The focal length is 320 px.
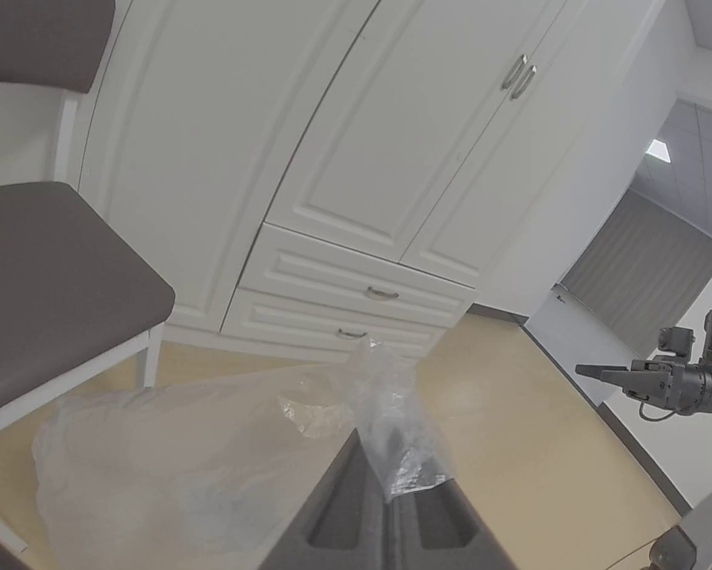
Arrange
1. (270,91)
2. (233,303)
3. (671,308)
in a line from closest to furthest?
(270,91)
(233,303)
(671,308)

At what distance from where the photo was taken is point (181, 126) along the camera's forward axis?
0.516 m

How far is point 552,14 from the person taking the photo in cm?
53.5

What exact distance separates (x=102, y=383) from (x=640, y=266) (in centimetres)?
747.7

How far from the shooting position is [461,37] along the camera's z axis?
1.786 feet

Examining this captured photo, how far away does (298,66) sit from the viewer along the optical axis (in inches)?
20.16

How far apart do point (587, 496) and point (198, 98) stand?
6.262 ft

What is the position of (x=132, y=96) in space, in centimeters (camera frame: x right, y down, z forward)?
(-41.2, -33.0, 44.9)

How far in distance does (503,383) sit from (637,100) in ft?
6.936

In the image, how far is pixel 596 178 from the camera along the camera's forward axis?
178.2 cm

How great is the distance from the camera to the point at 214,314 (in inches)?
31.97

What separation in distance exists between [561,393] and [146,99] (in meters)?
2.412

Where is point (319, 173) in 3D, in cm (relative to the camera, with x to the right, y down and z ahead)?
(-8.3, -24.1, 66.5)

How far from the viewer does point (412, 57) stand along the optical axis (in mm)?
554

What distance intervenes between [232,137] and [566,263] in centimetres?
262.0

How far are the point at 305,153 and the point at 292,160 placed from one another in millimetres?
30

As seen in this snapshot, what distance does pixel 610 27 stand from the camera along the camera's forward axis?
572 millimetres

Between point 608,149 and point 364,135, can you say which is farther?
point 608,149

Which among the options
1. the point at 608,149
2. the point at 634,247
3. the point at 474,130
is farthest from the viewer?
the point at 634,247

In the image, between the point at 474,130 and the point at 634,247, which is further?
the point at 634,247

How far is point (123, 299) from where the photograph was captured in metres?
0.348

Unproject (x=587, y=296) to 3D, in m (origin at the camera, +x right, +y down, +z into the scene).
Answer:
(4.766, 0.302, 5.562)

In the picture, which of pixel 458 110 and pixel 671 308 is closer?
pixel 458 110
